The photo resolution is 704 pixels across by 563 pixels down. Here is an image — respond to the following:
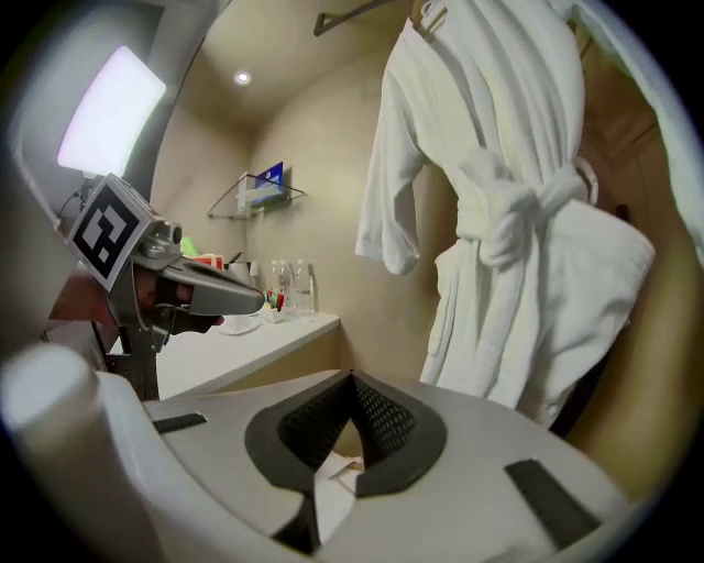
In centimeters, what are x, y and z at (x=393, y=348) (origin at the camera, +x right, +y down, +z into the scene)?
(12.6, 21.6, 51.7)

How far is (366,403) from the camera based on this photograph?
0.088 m

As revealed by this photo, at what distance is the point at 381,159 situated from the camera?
11.90 inches

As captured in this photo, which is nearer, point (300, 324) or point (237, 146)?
point (300, 324)

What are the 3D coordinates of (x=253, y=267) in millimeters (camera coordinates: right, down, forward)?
(-577, -83, 859)

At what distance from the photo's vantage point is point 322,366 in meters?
0.557

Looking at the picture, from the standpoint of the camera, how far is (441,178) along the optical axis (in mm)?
370

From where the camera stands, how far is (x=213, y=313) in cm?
12.2

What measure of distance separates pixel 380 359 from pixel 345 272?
1.076 feet

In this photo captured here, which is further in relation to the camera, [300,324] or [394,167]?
[300,324]

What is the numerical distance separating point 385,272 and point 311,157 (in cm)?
55.6

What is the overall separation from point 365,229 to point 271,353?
374mm

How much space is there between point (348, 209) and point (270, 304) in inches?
16.85

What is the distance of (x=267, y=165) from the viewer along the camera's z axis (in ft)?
2.403

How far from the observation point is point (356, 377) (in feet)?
0.319

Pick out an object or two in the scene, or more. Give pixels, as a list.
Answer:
- rail (353,12)

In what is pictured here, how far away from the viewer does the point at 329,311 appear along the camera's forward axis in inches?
25.15

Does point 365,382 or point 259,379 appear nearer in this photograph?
point 365,382
